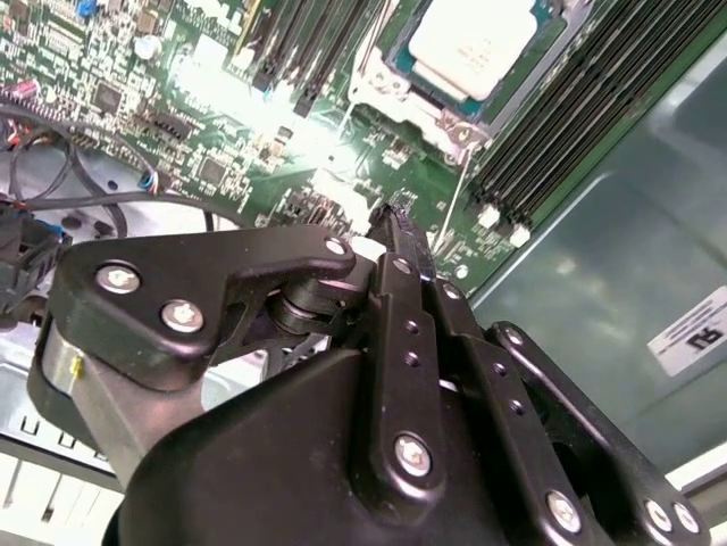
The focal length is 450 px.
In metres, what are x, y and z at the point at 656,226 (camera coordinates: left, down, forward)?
(-0.118, -0.017, 0.178)

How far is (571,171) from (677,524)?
180 mm

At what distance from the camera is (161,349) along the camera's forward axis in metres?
0.067

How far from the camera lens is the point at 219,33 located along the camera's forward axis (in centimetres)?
20.2

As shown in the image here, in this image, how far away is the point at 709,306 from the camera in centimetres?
14.3

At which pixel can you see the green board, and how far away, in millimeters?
(170, 125), 225 millimeters

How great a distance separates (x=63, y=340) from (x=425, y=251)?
0.106 metres

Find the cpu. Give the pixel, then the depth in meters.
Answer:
(471, 46), 0.193 meters

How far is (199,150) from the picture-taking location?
0.232 metres

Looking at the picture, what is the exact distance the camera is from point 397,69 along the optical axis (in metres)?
0.203

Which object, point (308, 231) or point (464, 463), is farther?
point (308, 231)

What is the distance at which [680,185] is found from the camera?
17.7 centimetres

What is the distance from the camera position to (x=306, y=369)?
0.082 meters

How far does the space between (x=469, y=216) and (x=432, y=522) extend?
0.654 ft

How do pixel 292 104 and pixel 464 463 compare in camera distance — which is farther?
pixel 292 104

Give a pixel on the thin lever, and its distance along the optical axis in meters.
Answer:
[457,193], 0.239 meters

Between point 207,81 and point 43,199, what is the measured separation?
105mm

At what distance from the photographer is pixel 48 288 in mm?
233

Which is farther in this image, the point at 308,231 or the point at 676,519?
the point at 308,231

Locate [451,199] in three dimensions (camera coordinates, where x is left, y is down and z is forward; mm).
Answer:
(-48, -37, 241)
